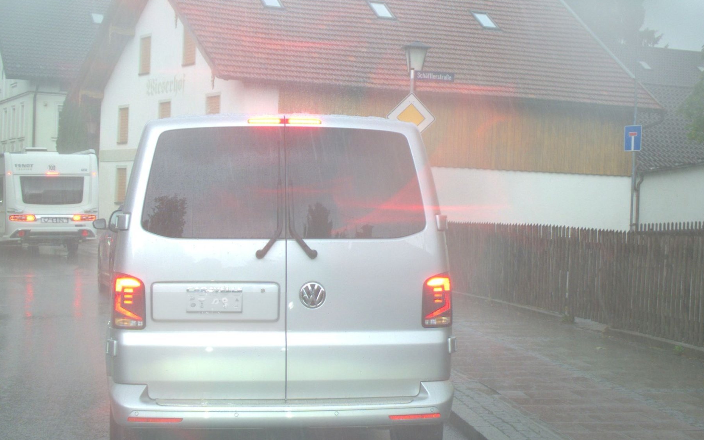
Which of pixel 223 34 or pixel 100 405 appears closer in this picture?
pixel 100 405

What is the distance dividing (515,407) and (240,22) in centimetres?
3420

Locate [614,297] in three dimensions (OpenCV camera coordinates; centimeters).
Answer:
(279, 82, 1422)

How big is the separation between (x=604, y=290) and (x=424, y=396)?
8.06m

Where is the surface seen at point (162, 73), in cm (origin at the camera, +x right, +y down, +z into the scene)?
(-629, -484, 4444)

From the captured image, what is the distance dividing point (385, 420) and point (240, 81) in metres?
32.9

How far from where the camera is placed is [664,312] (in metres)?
12.9

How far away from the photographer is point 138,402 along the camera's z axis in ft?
21.0

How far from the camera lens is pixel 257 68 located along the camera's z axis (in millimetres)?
37668

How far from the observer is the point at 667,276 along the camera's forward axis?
12740 millimetres

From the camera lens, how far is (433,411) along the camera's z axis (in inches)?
265

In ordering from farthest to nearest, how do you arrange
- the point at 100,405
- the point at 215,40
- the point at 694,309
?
the point at 215,40
the point at 694,309
the point at 100,405

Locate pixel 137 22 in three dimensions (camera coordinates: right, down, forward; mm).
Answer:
(-7332, -6705, 45607)

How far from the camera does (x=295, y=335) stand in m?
6.69

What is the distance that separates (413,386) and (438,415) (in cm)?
19

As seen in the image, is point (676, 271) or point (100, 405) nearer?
point (100, 405)

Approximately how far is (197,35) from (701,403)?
34.0 metres

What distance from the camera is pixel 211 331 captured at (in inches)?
263

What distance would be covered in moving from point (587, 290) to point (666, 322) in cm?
211

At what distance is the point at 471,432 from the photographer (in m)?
6.67

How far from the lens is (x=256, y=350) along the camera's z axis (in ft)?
21.8

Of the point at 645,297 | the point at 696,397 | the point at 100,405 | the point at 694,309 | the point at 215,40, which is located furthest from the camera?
the point at 215,40

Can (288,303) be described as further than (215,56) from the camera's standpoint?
No
